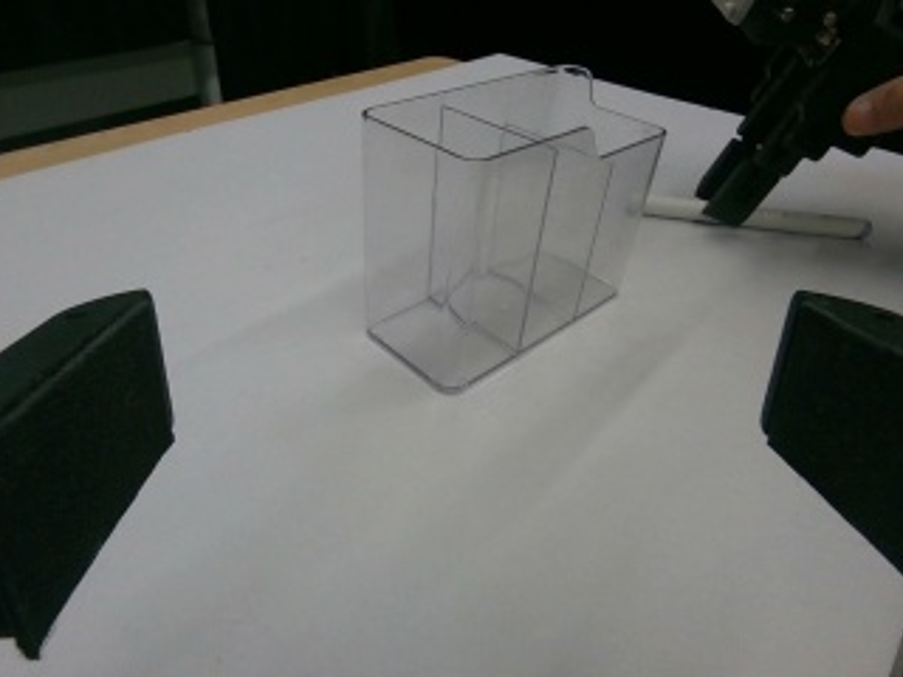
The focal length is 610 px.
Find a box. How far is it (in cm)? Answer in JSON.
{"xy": [500, 229], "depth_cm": 21.9}
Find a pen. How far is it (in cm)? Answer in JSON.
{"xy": [794, 224], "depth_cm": 38.3}
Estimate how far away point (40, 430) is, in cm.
6.2
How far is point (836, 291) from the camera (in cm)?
33.5
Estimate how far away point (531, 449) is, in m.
0.236
